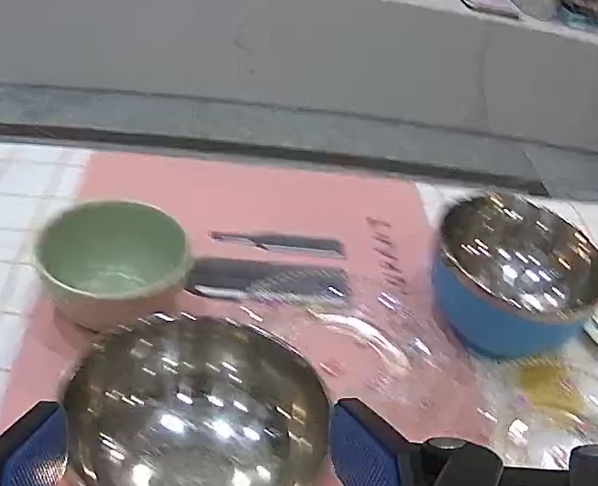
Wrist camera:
Is it the case that the spot at pixel column 242, row 82 is closer to the camera than the spot at pixel column 430, row 393? Answer: No.
Depth of the spot at pixel column 233, row 335 from the viewer, in meters? Roughly is fine. Just the number. Answer: 0.3
Camera-to-spot at pixel column 544, row 22 range, in meters? Roughly is fine. Just the number. Answer: 1.6
What distance is the spot at pixel column 558, row 152 from the camera at, in meters? Roughly is fine. Just the number. Answer: 1.7
What's the length of the vector from the spot at pixel column 558, row 152 to the spot at pixel column 337, row 20, in meters? Roughly is fine. Just the number. Answer: 0.7
Depth to the spot at pixel column 371, row 55, please. Use meters. Roughly is fine. Just the number. Answer: 1.5
Please determine how far apart the spot at pixel column 242, row 82 and the spot at pixel column 544, row 22 are. Use meters. Roughly is fine. Just the number. Answer: 0.8
Find the depth of the spot at pixel column 337, row 20. Use meters. Roughly is fine. Just the number. Answer: 1.5
